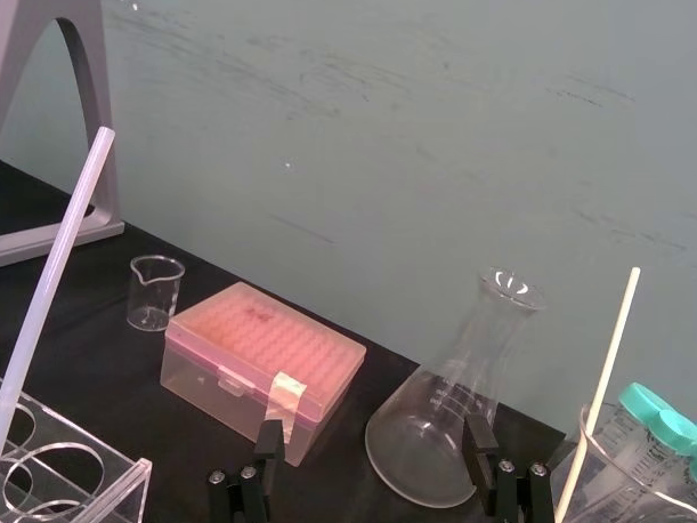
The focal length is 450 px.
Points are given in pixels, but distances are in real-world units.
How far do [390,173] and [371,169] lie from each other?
2.9 centimetres

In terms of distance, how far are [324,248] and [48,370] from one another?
18.43 inches

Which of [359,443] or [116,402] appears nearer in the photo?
[116,402]

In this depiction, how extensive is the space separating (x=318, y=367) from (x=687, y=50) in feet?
1.77

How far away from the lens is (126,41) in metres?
0.73

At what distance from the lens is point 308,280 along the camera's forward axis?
0.75 m

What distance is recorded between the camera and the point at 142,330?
0.35 meters

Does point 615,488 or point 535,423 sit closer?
point 615,488

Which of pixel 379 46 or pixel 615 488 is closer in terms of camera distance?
pixel 615 488

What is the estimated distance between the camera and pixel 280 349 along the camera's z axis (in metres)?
0.30

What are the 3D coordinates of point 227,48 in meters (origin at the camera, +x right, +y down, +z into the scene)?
(-0.180, -0.318, 0.675)

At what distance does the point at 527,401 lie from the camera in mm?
678

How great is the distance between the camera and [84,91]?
0.38 metres

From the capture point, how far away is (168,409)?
0.29 meters

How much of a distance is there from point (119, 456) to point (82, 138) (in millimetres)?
770

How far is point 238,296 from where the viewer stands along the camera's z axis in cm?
33.7

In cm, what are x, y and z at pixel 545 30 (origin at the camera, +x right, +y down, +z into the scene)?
(23.6, -27.6, 53.9)

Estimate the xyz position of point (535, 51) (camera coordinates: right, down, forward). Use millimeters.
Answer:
(227, -255, 549)

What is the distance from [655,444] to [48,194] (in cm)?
58.3

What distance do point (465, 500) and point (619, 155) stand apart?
46.1cm

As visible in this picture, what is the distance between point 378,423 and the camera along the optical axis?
0.30 meters

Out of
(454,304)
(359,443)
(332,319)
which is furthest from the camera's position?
(332,319)

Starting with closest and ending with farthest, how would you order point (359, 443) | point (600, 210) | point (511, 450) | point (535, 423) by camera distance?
point (359, 443)
point (511, 450)
point (535, 423)
point (600, 210)
